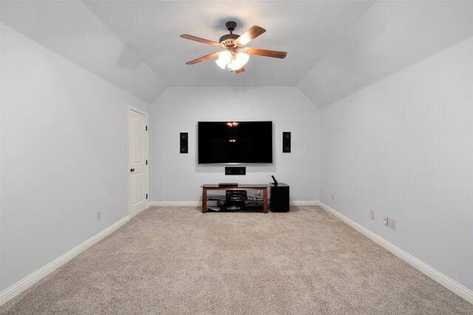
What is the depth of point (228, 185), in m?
4.367
